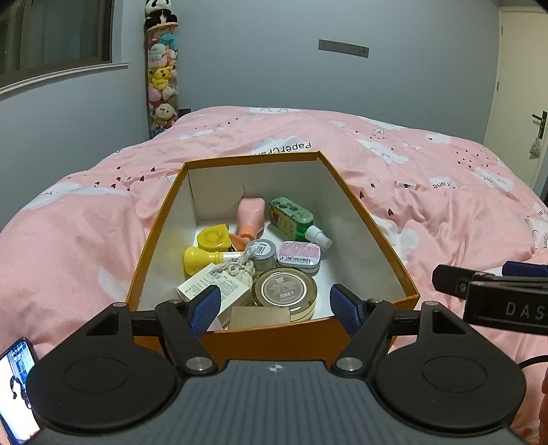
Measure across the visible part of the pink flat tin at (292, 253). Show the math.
True span ~ 5.7 cm
Opposite edges: (278, 249), (320, 261)
Span in the image = sqrt((320 - 278)**2 + (261 - 249)**2) = 44 px
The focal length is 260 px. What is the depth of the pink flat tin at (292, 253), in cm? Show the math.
Depth = focal length * true span / span in the image = 260 * 5.7 / 44 = 33.7 cm
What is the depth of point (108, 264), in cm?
22.9
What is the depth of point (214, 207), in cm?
40.6
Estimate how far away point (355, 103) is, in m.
1.863
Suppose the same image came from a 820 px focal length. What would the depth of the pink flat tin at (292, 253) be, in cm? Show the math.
Depth = focal length * true span / span in the image = 820 * 5.7 / 44 = 106.2 cm
